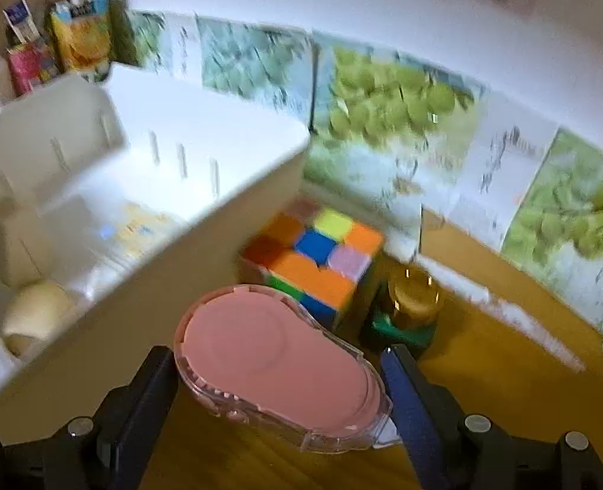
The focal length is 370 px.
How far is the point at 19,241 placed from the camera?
0.180 m

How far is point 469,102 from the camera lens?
247 millimetres

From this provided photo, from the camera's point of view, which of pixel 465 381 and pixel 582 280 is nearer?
pixel 465 381

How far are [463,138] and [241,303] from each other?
24.0 cm

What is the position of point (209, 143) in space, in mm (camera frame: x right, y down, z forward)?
(-65, -73, 248)

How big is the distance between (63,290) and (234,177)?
0.457 ft

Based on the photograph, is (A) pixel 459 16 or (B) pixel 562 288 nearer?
(A) pixel 459 16

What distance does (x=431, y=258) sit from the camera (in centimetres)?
25.4

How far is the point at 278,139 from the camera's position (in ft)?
0.680

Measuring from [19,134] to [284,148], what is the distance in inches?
9.36

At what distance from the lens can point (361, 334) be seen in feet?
0.664

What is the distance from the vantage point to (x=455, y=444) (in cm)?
6.7

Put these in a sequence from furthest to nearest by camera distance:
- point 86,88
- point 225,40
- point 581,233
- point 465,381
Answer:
point 225,40 → point 86,88 → point 581,233 → point 465,381

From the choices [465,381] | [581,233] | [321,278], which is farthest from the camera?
[581,233]

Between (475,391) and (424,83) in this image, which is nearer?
(475,391)

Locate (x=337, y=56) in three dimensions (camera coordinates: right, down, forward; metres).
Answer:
(0.033, -0.165, 0.291)

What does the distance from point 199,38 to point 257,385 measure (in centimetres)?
39.9

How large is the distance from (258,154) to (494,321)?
0.629 ft

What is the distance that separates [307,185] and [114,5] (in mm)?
432

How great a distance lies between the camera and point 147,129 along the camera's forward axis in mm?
284

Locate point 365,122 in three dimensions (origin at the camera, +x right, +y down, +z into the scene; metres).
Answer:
(0.059, -0.112, 0.318)

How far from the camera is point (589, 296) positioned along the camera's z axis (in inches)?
9.33

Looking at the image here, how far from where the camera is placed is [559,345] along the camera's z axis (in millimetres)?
209
